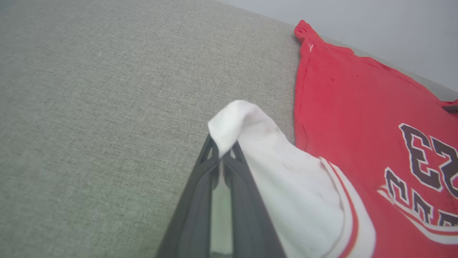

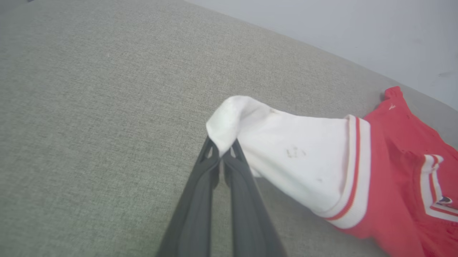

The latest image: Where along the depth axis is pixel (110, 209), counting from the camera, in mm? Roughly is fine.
128 millimetres.
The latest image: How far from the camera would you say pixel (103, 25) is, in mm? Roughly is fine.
237 millimetres.
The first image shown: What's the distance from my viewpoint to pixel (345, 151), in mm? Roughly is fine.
168 millimetres.
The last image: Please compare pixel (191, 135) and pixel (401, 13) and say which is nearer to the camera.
Pixel (191, 135).
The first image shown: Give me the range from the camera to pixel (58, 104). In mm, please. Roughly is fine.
141 millimetres.
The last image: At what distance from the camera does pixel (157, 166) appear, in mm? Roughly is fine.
150 millimetres.
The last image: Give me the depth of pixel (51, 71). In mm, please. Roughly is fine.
176 millimetres.
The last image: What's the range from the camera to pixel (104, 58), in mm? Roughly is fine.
200 millimetres.
